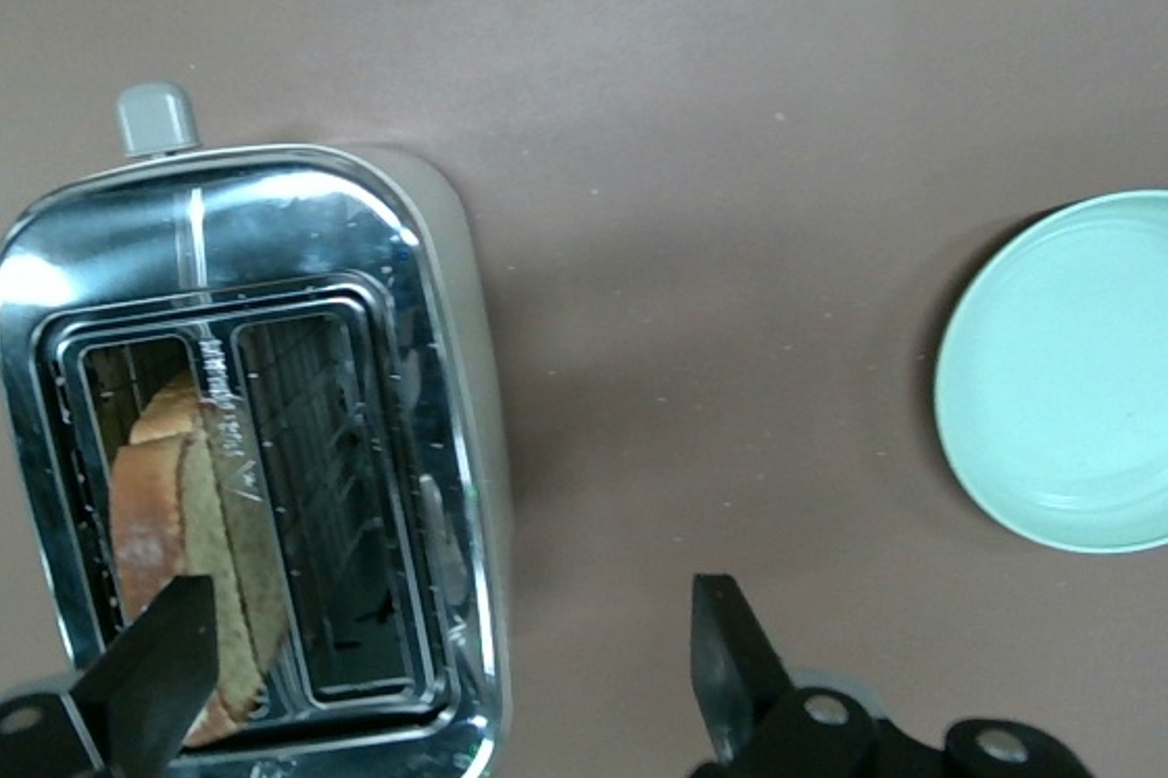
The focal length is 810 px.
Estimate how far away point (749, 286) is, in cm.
44.3
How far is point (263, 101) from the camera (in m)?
0.43
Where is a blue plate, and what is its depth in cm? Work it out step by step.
Location: (1054, 349)
Edge pixels: (1051, 215), (1051, 545)
Span in pixels = 545 - 215 = 330 px
Actual span ~ 18.4 cm
Distance = focal length * actual span / span in pixels = 810 * 18.4 / 330 = 45.2 cm
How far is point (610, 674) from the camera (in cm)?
48.1
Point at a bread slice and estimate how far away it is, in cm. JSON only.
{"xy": [178, 522], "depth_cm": 22.7}
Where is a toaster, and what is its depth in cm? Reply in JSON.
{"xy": [299, 276], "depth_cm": 25.8}
